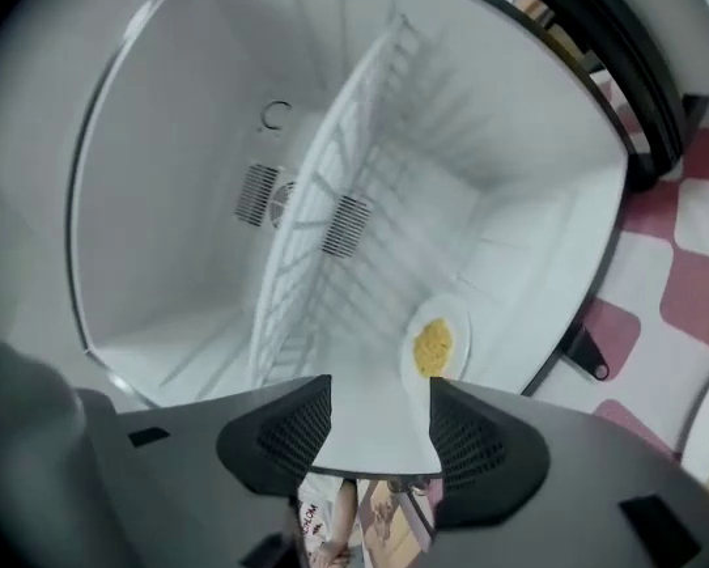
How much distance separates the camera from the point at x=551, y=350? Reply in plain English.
The z-distance from the camera to the point at x=551, y=350 is 10.9 centimetres.

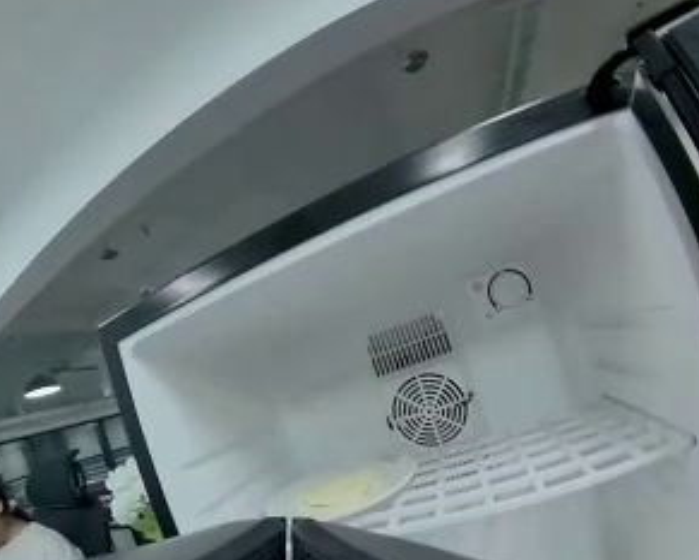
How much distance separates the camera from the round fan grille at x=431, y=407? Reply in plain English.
The z-distance from the camera to the round fan grille at x=431, y=407 is 36.9 centimetres.

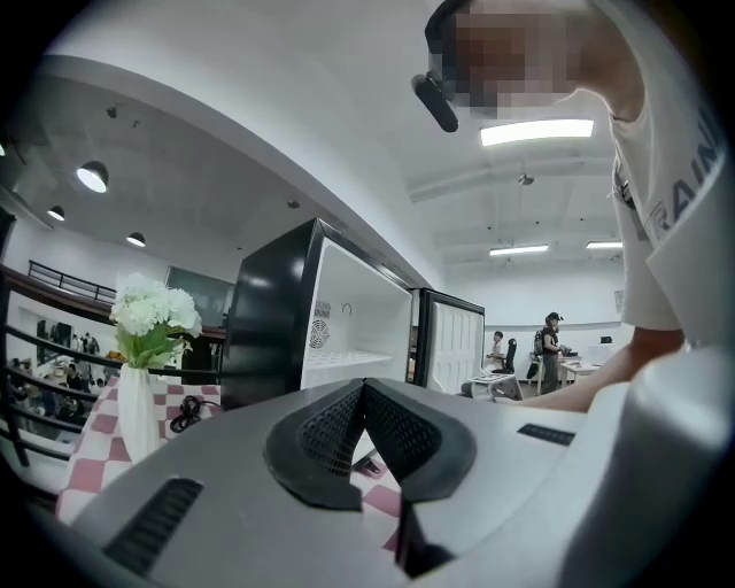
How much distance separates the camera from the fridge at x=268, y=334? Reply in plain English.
The z-distance from the camera to the fridge at x=268, y=334 is 23.5 centimetres.

